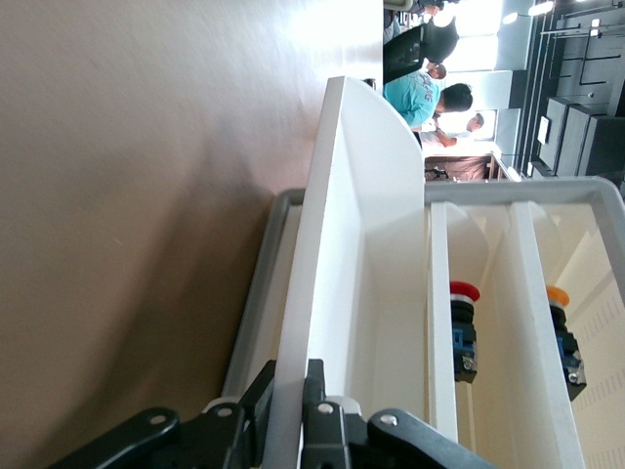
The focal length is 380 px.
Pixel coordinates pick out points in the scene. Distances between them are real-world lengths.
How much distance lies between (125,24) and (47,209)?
0.311 feet

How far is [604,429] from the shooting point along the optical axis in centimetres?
28.1

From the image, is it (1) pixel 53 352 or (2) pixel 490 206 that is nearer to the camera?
(1) pixel 53 352

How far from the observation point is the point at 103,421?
0.547ft

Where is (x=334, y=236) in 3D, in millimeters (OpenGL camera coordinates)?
(14, 1, -281)

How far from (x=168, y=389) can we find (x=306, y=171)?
0.315 metres

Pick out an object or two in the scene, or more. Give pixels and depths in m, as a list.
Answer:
- red-capped button (464,332): 0.295 m

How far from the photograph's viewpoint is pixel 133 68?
17.9 centimetres

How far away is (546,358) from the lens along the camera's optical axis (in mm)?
241

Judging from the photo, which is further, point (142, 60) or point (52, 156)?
point (142, 60)

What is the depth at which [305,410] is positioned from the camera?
11.9cm

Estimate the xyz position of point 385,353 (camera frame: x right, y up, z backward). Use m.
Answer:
(0.062, -0.102, -0.336)

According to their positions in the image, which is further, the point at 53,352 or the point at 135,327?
the point at 135,327

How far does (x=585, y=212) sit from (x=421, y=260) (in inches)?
5.55

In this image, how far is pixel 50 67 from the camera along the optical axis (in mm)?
138

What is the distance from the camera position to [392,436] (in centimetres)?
10.2

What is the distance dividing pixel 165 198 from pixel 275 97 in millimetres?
197

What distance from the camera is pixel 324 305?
250mm
